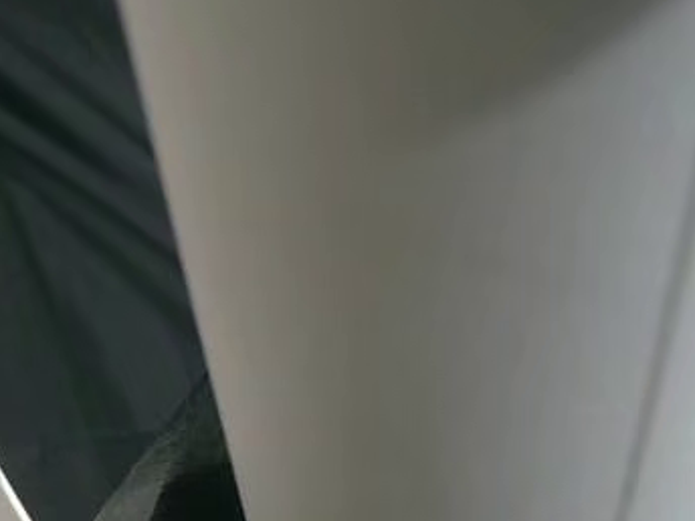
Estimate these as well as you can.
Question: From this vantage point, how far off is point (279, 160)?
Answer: 0.048 metres

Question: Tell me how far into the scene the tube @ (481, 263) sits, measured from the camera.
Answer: 0.047 metres

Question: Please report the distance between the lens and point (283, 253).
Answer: 0.051 metres

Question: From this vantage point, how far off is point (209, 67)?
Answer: 0.049 metres

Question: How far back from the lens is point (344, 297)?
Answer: 0.050 metres

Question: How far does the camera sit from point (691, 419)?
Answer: 0.051 metres

